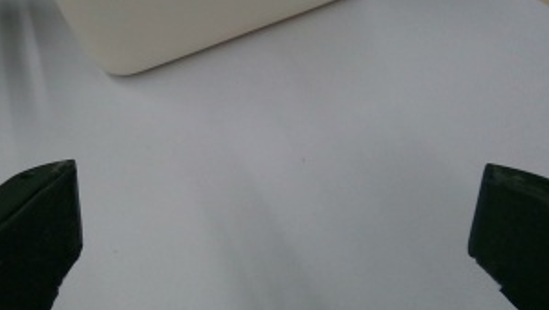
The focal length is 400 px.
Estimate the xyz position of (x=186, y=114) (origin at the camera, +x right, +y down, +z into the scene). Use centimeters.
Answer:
(-6.3, -2.9, 28.0)

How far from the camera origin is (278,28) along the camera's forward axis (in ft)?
1.079

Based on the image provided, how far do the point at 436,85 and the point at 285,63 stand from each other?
108 millimetres

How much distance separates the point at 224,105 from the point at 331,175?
0.091 meters

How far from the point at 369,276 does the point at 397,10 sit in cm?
22.8

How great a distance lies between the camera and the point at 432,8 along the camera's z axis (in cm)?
33.9

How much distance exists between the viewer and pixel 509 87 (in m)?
0.289

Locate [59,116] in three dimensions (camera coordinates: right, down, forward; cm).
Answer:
(-16.0, -2.9, 28.1)

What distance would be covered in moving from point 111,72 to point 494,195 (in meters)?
0.273

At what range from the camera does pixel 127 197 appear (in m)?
0.243

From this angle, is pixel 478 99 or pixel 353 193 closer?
pixel 353 193

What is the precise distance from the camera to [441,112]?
27.7 centimetres

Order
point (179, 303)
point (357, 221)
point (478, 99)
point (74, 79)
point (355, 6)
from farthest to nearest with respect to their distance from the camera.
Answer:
point (355, 6), point (74, 79), point (478, 99), point (357, 221), point (179, 303)

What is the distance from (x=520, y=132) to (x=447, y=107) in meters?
0.045

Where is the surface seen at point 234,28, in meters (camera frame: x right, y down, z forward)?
(-0.031, -0.098, 0.304)

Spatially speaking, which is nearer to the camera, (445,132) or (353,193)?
(353,193)

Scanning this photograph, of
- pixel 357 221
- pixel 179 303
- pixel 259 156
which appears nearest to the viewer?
pixel 179 303

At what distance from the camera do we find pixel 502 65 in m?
0.301

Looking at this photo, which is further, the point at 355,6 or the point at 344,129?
the point at 355,6

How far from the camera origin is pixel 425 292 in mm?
210

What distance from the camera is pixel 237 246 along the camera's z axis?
0.225m

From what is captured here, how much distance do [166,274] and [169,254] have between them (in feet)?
0.038

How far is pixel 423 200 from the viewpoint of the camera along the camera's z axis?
0.240m
